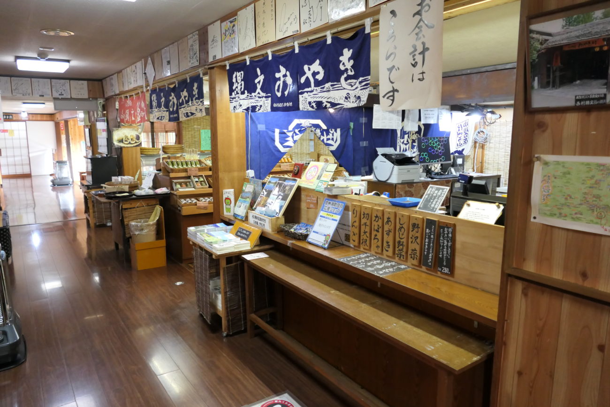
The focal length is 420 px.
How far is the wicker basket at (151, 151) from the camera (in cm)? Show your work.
Endpoints: (140, 151), (160, 151)
True size ~ 33.4 cm
Size in pixels = 160 - 140 = 20 px
Depth = focal length * true size / size in pixels = 420 * 33.4 / 20 = 701.4 cm
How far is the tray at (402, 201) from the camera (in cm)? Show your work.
Endpoints: (388, 201), (420, 201)
True size ~ 17.8 cm
Size in pixels = 420 - 388 = 32 px
Depth = focal length * true size / size in pixels = 420 * 17.8 / 32 = 233.6 cm
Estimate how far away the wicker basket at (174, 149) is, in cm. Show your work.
Endpoints: (162, 149), (183, 148)
True size ~ 36.8 cm
Size in pixels = sqrt((183 - 162)**2 + (149 - 148)**2) = 21 px
Depth = focal length * true size / size in pixels = 420 * 36.8 / 21 = 736.0 cm
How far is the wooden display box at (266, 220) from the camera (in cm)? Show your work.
Endpoints: (247, 216), (284, 223)
True size ~ 27.0 cm
Size in pixels = sqrt((284 - 247)**2 + (223 - 216)**2) = 38 px
Depth = focal length * true size / size in pixels = 420 * 27.0 / 38 = 298.4 cm
